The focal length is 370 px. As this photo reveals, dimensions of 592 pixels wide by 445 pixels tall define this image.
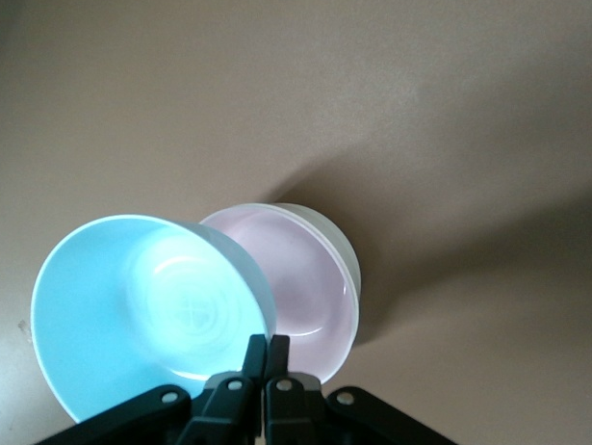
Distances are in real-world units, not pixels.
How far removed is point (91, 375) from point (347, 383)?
0.168 meters

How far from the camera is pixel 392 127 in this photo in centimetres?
21.2

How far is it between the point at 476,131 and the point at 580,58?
0.051m

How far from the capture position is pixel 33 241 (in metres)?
0.387

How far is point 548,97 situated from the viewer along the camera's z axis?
17.8 cm

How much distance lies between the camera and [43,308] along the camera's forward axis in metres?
0.167

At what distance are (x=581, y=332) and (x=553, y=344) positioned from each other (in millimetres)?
15

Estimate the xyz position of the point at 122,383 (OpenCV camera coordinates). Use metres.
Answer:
(-0.087, 0.081, 0.185)

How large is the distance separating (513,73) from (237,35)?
0.160m

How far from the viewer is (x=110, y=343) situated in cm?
18.9

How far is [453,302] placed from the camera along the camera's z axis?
0.733 feet

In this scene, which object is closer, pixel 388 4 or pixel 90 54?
pixel 388 4

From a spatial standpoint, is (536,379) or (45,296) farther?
(536,379)

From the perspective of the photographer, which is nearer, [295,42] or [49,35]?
[295,42]

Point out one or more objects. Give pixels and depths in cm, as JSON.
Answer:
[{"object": "pale pink round shallow bowl", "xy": [298, 278], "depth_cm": 24.8}, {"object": "white round bowl", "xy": [347, 254], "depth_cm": 22.4}]

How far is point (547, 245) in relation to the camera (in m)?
0.194

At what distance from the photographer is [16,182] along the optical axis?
14.64 inches

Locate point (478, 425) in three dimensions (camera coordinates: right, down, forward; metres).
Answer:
(0.117, 0.130, 0.236)
